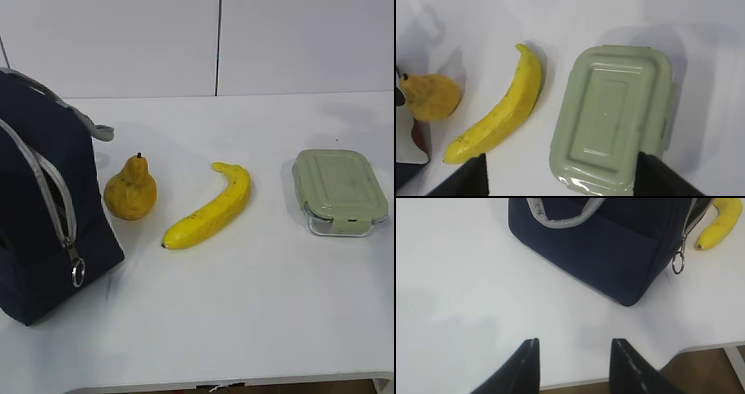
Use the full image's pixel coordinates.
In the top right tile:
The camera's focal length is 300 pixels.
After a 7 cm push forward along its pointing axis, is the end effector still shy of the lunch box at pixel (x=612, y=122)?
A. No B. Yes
B

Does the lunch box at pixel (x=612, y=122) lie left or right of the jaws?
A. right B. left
A

